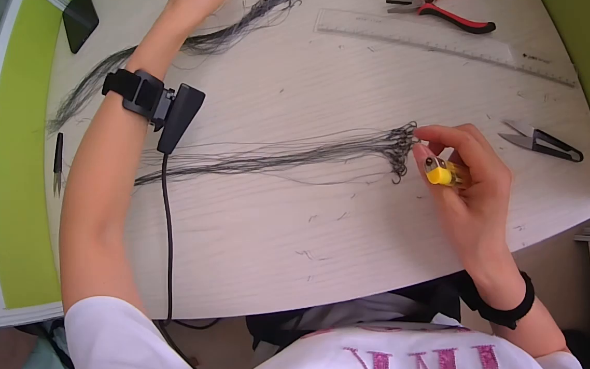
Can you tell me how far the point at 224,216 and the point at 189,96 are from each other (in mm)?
128

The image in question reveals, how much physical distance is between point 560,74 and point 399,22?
19.4 centimetres

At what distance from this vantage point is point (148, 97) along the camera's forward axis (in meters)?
0.254

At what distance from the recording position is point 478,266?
0.219m

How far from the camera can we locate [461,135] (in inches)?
8.41

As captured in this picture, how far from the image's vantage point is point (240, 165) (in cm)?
33.4

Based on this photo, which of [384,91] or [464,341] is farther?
[384,91]

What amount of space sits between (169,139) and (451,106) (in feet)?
0.923

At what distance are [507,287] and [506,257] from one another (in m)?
0.031

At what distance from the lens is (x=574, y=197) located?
0.233 meters

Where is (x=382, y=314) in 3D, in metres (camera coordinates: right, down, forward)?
(0.110, 0.178, 0.392)

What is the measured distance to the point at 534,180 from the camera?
247 millimetres

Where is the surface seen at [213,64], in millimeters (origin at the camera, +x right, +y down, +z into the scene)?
(-102, -139, 356)

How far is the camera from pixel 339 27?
313 mm

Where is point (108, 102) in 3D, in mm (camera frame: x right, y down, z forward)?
(-169, -65, 243)

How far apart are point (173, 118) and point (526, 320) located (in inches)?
15.90

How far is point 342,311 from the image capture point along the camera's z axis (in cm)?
42.2

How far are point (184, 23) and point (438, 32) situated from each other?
25.9 centimetres

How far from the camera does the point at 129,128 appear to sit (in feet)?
0.833
